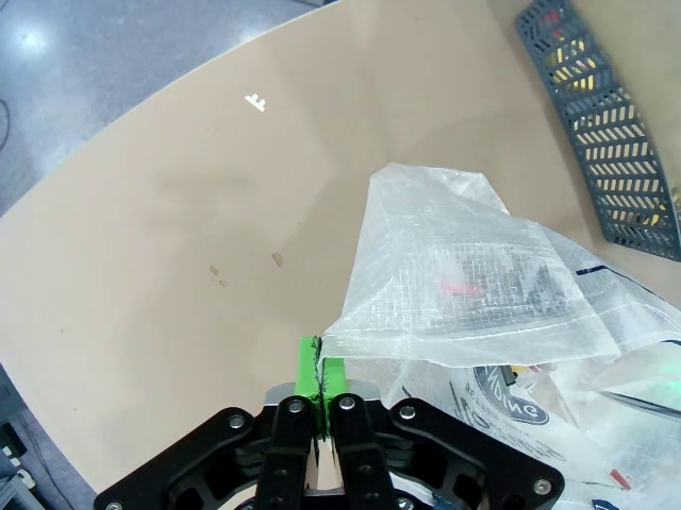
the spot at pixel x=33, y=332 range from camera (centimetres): 32.3
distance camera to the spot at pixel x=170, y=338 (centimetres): 33.8
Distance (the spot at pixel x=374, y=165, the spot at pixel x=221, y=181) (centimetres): 13.4
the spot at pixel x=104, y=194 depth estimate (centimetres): 31.2
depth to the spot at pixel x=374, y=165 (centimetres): 32.9
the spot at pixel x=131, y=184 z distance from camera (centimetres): 31.3
